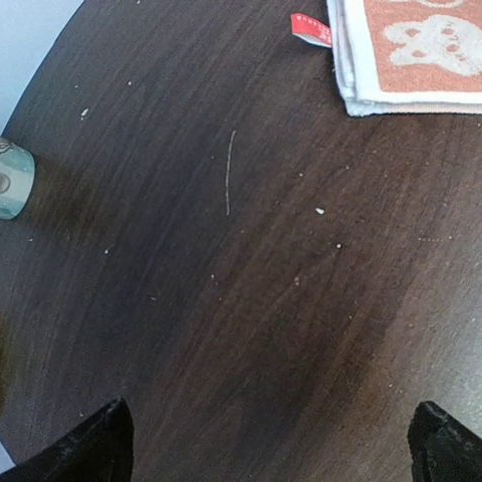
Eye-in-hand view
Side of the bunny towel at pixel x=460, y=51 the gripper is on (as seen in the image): left
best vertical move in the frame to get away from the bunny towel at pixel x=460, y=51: down
